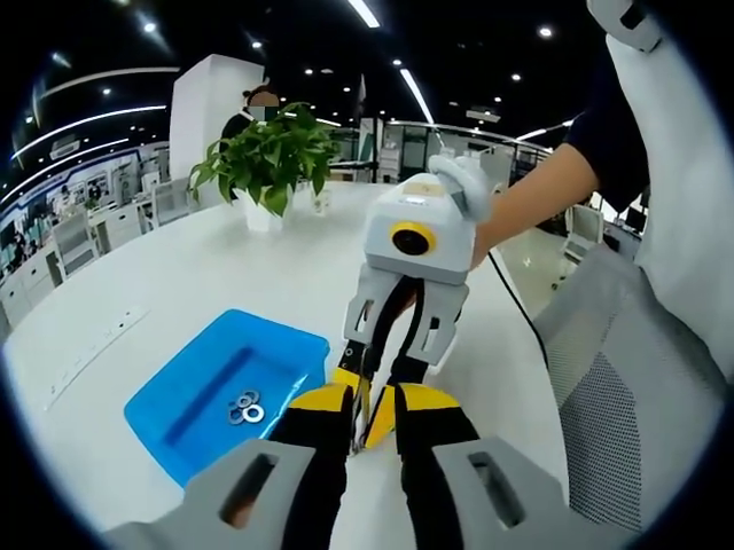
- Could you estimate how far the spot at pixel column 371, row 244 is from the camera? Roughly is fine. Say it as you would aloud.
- sixteen centimetres
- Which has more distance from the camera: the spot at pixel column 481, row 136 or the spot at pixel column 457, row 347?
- the spot at pixel column 481, row 136
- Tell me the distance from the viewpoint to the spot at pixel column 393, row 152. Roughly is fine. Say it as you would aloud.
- five hundred twenty-eight centimetres
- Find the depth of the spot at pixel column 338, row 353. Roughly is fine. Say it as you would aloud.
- twenty-five centimetres
